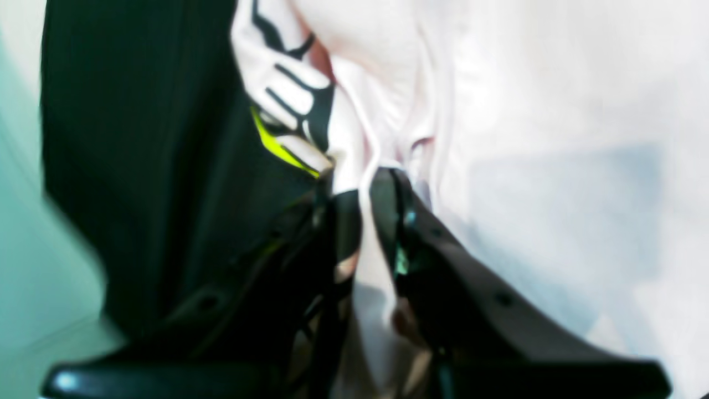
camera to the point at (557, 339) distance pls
2.1 in
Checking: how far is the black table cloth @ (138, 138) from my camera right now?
8.1 in
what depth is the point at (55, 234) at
13.1 in
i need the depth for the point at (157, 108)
7.4 in
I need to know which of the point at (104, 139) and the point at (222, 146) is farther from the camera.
the point at (104, 139)
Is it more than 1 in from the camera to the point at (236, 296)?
yes
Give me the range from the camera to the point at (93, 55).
8.2 in
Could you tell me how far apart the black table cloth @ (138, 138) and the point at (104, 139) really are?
2.1 in
